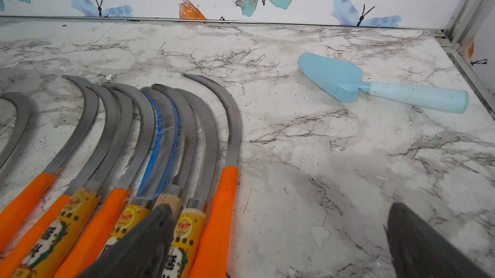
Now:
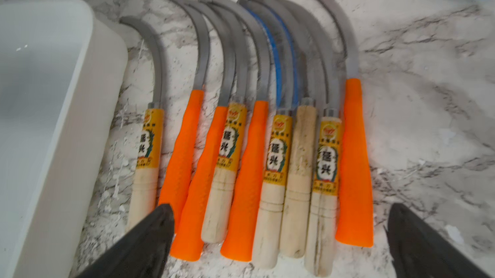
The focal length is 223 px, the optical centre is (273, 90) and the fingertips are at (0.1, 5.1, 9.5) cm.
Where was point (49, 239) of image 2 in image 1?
out of view
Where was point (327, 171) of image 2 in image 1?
out of view
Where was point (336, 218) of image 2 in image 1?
out of view
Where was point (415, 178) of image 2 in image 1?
out of view
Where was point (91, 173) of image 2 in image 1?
out of view
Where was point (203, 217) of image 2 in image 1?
out of view
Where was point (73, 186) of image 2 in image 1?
out of view
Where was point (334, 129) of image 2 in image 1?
[190, 223]
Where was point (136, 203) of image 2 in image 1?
out of view
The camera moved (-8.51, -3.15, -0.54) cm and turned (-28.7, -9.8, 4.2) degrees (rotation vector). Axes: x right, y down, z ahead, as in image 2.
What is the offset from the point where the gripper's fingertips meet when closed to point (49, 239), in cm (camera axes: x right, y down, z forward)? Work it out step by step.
Same point in image 1: out of view, so can't triangulate
Depth by eye: about 21.3 cm
Right of the camera: about -21.5 cm
Down from the camera: about 13.3 cm
Offset = (right, down, depth) - fingertips = (-21.5, 13.3, 21.3) - (0.1, 5.1, 9.5) = (-21.6, 8.2, 11.8) cm
Between the fingers? no
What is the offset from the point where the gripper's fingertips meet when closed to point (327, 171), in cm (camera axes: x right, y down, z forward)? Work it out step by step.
Same point in image 1: out of view, so can't triangulate
Depth by eye: about 20.0 cm
Right of the camera: about 4.8 cm
Down from the camera: about 6.8 cm
Offset = (right, down, depth) - fingertips = (4.8, 6.8, 20.0) - (0.1, 5.1, 9.5) = (4.7, 1.7, 10.5) cm
Between the fingers? no
